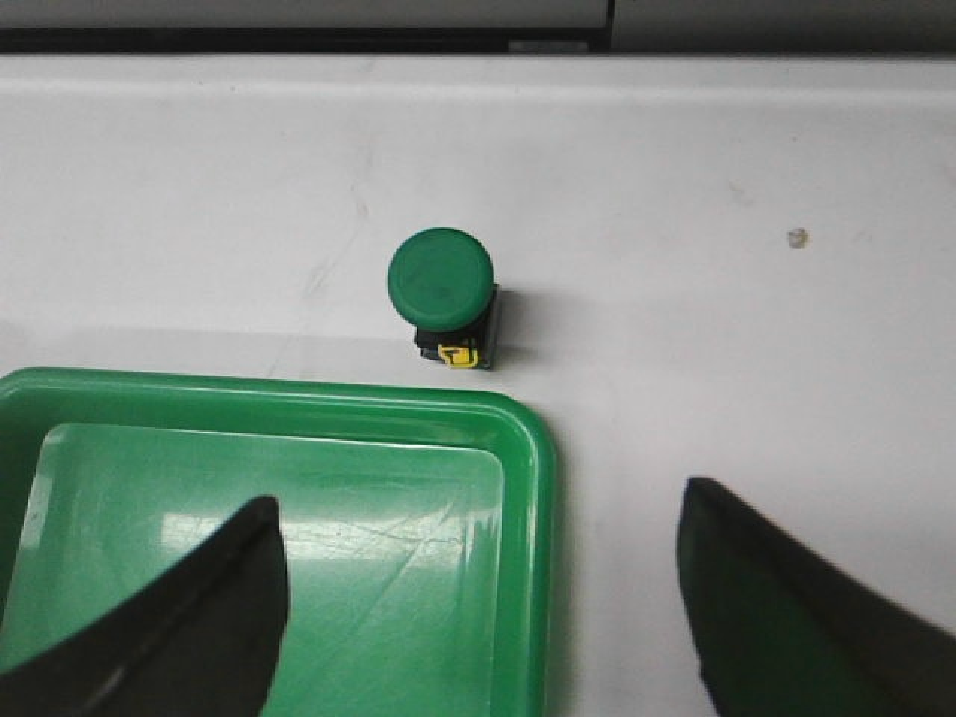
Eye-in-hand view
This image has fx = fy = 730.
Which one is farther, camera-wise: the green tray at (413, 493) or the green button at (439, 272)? The green tray sits farther back.
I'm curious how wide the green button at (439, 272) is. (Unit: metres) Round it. Maybe 0.04 metres.
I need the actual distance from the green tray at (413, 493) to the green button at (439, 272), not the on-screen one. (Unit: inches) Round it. ~4 inches
